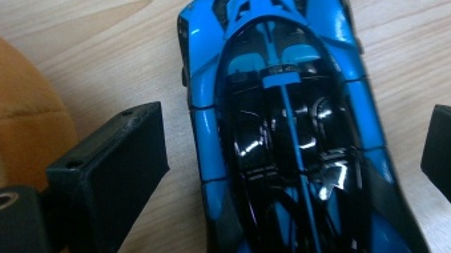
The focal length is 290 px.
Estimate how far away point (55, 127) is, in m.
0.09
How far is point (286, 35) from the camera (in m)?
0.09
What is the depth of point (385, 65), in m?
0.13
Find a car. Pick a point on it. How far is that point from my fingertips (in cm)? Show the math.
Where the fingertips would meet: pixel (292, 125), depth ≈ 11.4 cm
Car: pixel (305, 203), depth ≈ 7.6 cm
Ahead = object depth - fingertip depth = 7.6 - 11.4 = -3.8 cm
Right of the fingertips ≈ 0.0 cm
Down from the fingertips ≈ 1.8 cm
Straight-line distance = √(ahead² + right² + down²) = √((-3.8)² + 0.0² + 1.8²) = 4.2 cm
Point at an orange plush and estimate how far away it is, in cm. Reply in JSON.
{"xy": [29, 124], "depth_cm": 7.9}
